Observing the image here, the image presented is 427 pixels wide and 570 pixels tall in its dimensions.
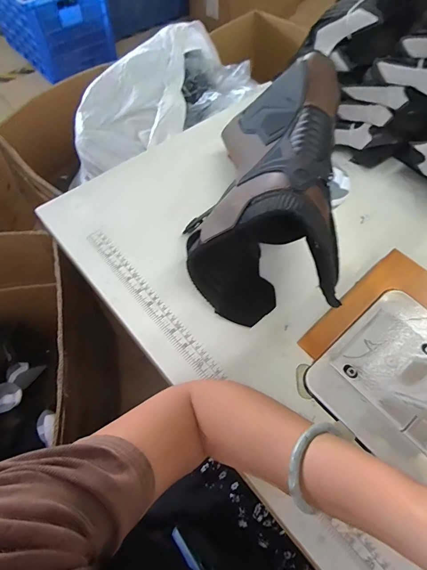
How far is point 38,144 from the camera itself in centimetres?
109.4

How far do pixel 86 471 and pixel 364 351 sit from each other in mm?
330

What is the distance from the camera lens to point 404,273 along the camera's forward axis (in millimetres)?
471

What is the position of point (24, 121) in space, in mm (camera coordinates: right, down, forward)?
(-548, -473, 1008)

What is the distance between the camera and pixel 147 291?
0.488m

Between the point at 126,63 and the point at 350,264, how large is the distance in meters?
0.756

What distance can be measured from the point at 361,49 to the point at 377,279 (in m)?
0.357

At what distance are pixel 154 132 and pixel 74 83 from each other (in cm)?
44.1

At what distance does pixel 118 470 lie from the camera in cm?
24.0

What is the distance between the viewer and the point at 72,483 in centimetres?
21.8

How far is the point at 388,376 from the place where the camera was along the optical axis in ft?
1.319

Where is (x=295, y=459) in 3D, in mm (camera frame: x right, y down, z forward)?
(56, 119, 238)

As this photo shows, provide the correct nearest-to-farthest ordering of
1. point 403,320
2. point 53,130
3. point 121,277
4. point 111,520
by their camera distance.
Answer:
point 111,520, point 403,320, point 121,277, point 53,130

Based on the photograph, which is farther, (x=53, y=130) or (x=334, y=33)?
(x=53, y=130)

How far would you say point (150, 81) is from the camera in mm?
853

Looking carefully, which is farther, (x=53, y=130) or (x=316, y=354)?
(x=53, y=130)

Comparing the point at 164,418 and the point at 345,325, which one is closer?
the point at 164,418

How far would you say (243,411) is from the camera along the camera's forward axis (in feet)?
0.970

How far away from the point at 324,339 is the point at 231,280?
0.140 metres

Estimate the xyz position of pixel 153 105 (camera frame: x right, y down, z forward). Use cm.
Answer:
(-14.5, -43.4, 84.1)

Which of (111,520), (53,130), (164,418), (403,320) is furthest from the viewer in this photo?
(53,130)

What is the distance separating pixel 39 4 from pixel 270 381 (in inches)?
103.31

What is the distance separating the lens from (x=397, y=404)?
0.394 metres
